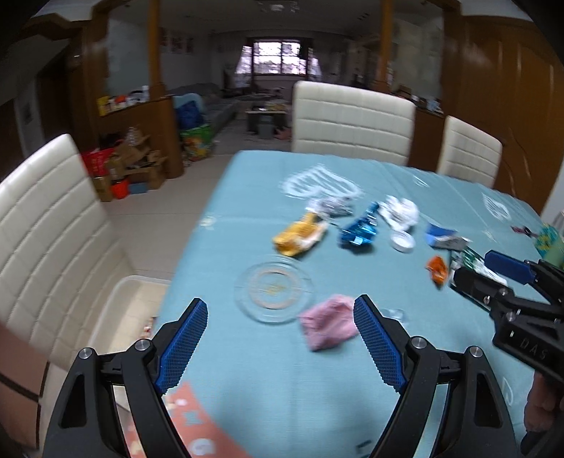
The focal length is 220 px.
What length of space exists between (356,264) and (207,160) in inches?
97.72

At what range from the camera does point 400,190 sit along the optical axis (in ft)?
1.491

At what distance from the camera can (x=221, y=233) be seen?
32.3cm

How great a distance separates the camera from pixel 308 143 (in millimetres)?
650

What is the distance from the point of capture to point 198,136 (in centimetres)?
226.0

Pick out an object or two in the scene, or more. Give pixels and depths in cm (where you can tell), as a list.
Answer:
- blue foil wrapper (359, 231): 29.5 cm
- orange scrap (437, 268): 26.4 cm
- yellow wrapper (298, 236): 29.2 cm
- clear plastic bin (132, 304)
- clear glass dish (275, 292)
- teal tablecloth (280, 373): 17.6 cm

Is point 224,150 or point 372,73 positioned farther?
point 372,73

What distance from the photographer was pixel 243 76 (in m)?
4.679

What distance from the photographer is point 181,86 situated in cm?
325.4

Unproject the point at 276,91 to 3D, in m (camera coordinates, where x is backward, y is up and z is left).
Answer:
(-4.870, 3.490, 0.132)

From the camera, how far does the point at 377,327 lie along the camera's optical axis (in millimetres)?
82

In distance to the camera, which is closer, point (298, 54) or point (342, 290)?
point (342, 290)

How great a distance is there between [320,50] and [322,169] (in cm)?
570.1

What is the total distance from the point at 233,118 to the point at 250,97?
3.205ft

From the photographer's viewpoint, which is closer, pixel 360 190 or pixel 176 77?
pixel 360 190

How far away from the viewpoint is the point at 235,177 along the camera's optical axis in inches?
18.14

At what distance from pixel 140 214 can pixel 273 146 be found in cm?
184.6

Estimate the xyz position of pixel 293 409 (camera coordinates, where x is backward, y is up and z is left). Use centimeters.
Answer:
(-14.8, -15.9, -1.0)
